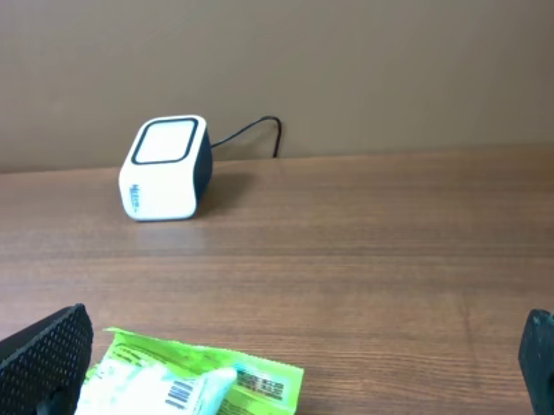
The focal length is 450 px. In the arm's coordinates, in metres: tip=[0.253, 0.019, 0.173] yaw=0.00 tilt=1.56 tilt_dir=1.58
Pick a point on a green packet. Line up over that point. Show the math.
Green packet: at (262, 395)
Where the gripper would land: below the image
Gap right in the image ≈ -0.044 m
Gap up in the image ≈ 0.110 m
Image right, in the arm's axes = (cos(yaw), sin(yaw)) = (cos(0.00), sin(0.00)) = (1.000, 0.000)
Image up, in the arm's axes = (-sin(yaw), cos(yaw)) = (0.000, 1.000)
Move = gap right × image right + gap up × image up = -0.044 × (1.000, 0.000) + 0.110 × (0.000, 1.000) = (-0.044, 0.110) m
Goal = tip + move = (0.253, 0.019) + (-0.044, 0.110) = (0.209, 0.129) m
Distance to move = √((-0.044)² + 0.110²) = 0.118 m
Lined up to begin with (within 0.02 m)? 0.118 ≥ 0.02, so no
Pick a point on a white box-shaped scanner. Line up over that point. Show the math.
White box-shaped scanner: at (167, 164)
Where the gripper would land: below the image
Gap right in the image ≈ -0.174 m
Gap up in the image ≈ 0.383 m
Image right, in the arm's axes = (cos(yaw), sin(yaw)) = (cos(0.00), sin(0.00)) = (1.000, 0.000)
Image up, in the arm's axes = (-sin(yaw), cos(yaw)) = (0.000, 1.000)
Move = gap right × image right + gap up × image up = -0.174 × (1.000, 0.000) + 0.383 × (0.000, 1.000) = (-0.174, 0.383) m
Goal = tip + move = (0.253, 0.019) + (-0.174, 0.383) = (0.079, 0.402) m
Distance to move = √((-0.174)² + 0.383²) = 0.421 m
Lined up to begin with (within 0.02 m)? 0.421 ≥ 0.02, so no
